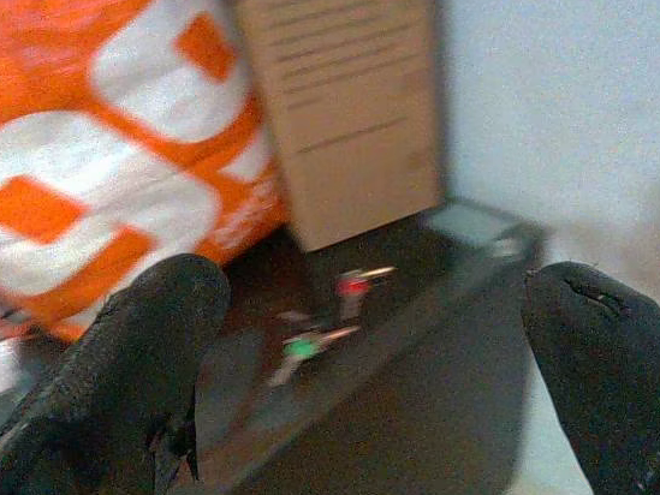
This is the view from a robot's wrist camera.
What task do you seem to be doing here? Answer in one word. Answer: Grasping
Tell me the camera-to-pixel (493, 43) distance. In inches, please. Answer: 19.2in.
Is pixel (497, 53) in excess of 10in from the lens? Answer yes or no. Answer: Yes.
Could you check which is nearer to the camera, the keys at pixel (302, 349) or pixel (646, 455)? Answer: Pixel (646, 455).
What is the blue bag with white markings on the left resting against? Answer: The bag is orange, not blue.
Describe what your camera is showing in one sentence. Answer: Two dark gripper fingers are open over a dark surface holding small metallic objects with red and green parts, with an orange and white bag and a brown cardboard item behind them beside a pale wall.
